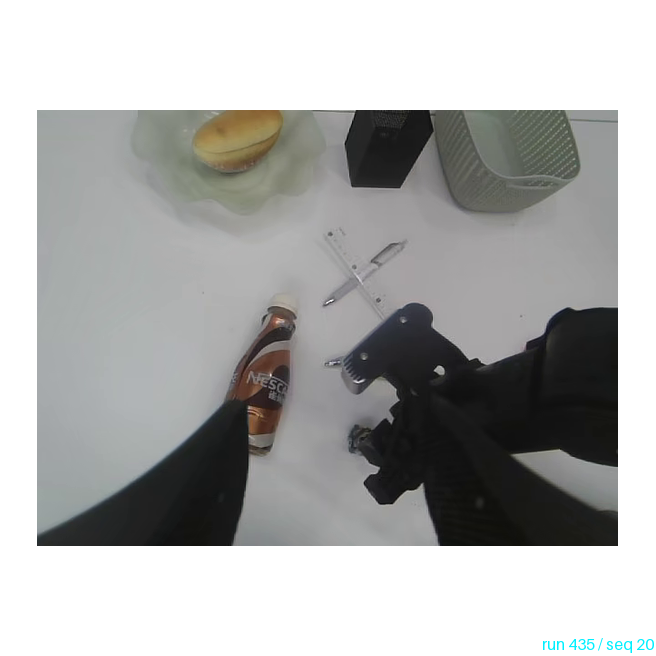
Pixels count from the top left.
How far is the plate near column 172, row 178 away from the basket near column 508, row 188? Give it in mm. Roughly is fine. approximately 410 mm
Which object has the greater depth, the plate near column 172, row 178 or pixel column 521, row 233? pixel column 521, row 233
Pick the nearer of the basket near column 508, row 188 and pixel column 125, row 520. pixel column 125, row 520
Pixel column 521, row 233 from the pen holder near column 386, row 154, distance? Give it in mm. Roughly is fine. approximately 235 mm
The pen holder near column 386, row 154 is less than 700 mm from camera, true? yes
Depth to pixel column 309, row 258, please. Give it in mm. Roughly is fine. approximately 551 mm
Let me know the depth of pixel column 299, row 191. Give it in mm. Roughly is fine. approximately 534 mm
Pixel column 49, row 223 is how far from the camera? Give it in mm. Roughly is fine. approximately 495 mm
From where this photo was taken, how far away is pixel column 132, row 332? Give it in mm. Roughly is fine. approximately 475 mm
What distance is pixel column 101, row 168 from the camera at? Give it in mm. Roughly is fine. approximately 530 mm
